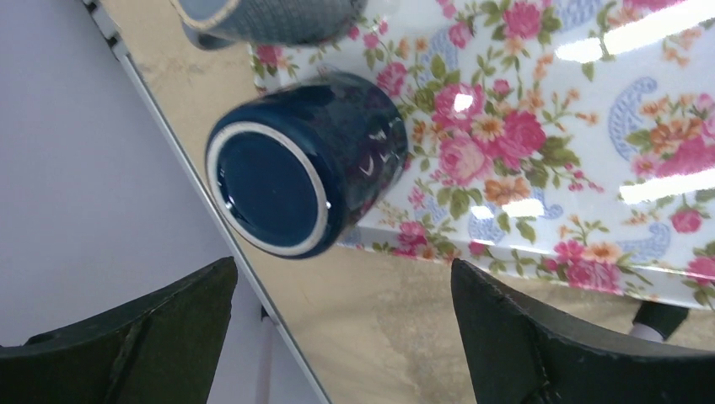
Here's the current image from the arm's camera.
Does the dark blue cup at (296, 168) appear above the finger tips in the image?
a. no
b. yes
b. yes

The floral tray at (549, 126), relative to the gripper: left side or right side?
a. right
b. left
a. right

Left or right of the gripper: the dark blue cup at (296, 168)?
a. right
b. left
b. left

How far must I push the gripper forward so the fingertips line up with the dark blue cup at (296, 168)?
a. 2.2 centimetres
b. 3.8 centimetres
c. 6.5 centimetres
b. 3.8 centimetres

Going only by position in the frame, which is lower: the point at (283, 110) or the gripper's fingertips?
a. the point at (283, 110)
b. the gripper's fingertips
b. the gripper's fingertips

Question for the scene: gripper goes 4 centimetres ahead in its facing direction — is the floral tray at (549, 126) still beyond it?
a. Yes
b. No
a. Yes

